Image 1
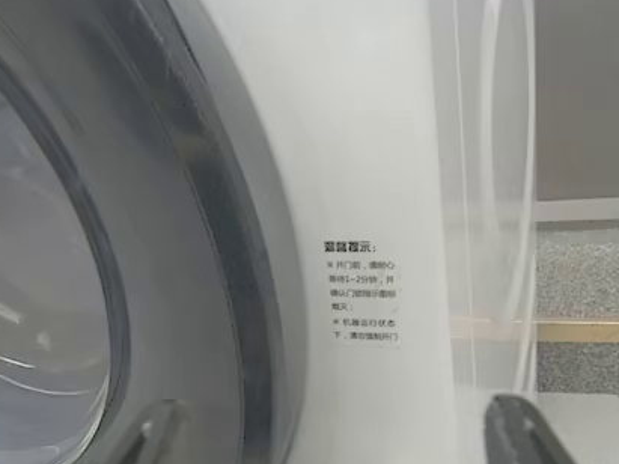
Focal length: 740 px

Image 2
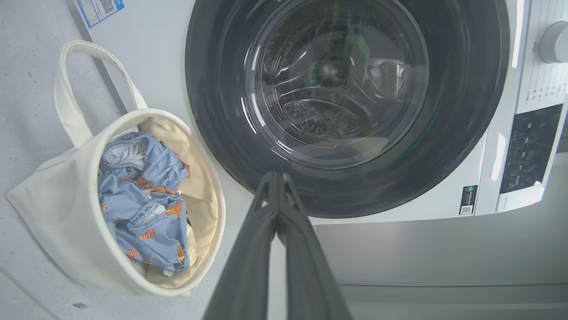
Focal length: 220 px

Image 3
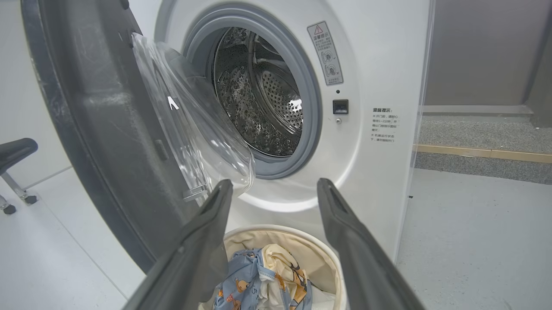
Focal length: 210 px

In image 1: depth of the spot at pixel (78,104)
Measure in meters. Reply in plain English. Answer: The spot at pixel (78,104) sits 0.30 m from the camera.
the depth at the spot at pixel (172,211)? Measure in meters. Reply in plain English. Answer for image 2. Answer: By my estimate, the spot at pixel (172,211) is 0.33 m from the camera.
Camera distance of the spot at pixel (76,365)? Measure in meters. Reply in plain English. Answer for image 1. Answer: By my estimate, the spot at pixel (76,365) is 0.44 m from the camera.
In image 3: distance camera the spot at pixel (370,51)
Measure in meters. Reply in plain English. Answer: The spot at pixel (370,51) is at a depth of 0.25 m.
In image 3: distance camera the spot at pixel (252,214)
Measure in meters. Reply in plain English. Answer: From where the picture was taken, the spot at pixel (252,214) is about 0.56 m away.
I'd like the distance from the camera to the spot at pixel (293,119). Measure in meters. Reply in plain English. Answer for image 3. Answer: The camera sees the spot at pixel (293,119) at a depth of 0.72 m.
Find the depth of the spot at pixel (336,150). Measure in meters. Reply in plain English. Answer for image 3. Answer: Relative to the camera, the spot at pixel (336,150) sits at a depth of 0.36 m.
